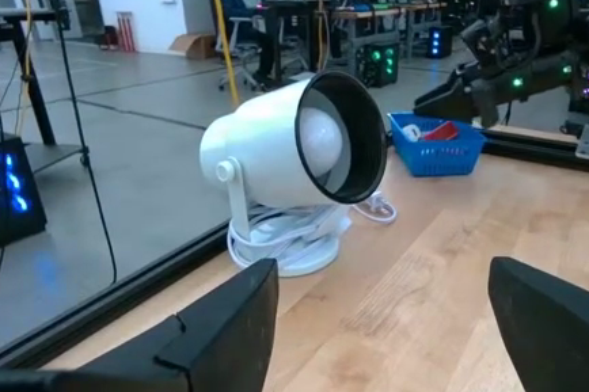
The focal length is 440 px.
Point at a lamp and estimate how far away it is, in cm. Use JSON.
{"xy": [291, 151], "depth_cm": 32.1}
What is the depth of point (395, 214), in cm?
51.8
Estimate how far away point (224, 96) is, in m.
4.292
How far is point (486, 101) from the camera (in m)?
0.514
